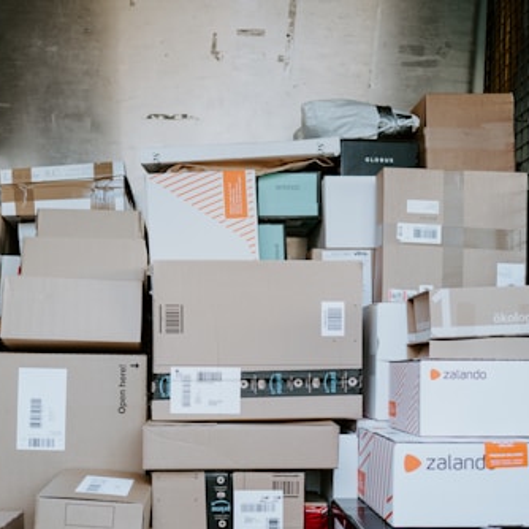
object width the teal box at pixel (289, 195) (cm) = 14
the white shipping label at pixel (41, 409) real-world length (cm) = 17
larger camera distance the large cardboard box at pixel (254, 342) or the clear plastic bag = clear plastic bag
